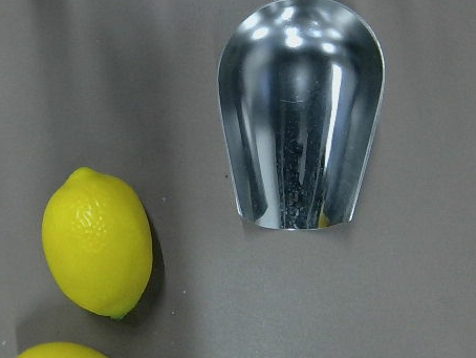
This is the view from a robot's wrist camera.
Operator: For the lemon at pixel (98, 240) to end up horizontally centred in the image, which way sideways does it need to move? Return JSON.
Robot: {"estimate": "right"}
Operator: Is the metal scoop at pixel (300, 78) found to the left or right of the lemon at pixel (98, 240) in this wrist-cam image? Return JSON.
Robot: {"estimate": "right"}
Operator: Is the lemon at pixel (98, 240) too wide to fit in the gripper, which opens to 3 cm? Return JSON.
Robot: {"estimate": true}
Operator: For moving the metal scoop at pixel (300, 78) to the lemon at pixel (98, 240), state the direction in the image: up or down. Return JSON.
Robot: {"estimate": "down"}
